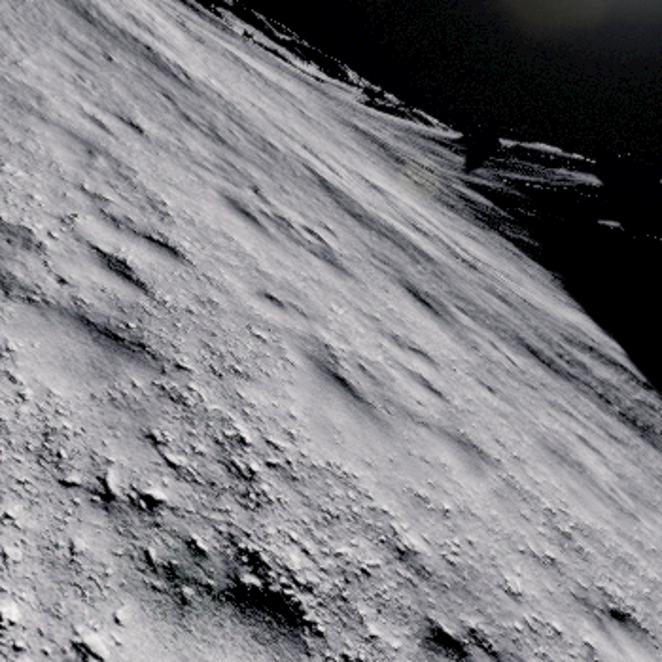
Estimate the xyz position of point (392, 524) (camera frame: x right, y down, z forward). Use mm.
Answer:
(491, 1474, 4861)

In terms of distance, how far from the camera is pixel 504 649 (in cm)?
444

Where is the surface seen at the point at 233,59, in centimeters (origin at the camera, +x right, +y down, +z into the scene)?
(-487, -1378, 2953)

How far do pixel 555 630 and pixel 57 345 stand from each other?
438 centimetres

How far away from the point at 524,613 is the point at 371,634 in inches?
70.5

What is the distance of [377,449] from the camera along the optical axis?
570cm

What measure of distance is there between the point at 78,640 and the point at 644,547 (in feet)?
23.9

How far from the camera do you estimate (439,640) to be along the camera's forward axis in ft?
13.5

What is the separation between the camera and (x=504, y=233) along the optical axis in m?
30.2

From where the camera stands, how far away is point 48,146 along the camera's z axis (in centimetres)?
685

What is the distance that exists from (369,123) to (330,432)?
1672 inches

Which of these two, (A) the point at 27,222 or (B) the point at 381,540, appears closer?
(B) the point at 381,540

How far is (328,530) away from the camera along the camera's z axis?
4339 millimetres

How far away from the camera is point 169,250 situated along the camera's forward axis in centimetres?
652

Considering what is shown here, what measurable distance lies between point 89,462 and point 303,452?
1787mm

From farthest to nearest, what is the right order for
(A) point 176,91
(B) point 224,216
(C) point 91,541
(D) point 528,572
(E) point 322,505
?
(A) point 176,91 > (B) point 224,216 > (D) point 528,572 > (E) point 322,505 > (C) point 91,541

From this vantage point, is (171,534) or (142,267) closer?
(171,534)

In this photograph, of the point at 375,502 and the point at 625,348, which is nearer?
the point at 375,502

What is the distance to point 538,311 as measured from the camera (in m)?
20.0

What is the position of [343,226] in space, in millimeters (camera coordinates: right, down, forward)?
(297, -2386, 13255)

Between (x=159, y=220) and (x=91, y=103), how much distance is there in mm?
3529

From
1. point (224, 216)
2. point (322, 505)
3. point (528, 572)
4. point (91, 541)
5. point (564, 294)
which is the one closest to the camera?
point (91, 541)

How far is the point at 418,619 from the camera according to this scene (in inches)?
164
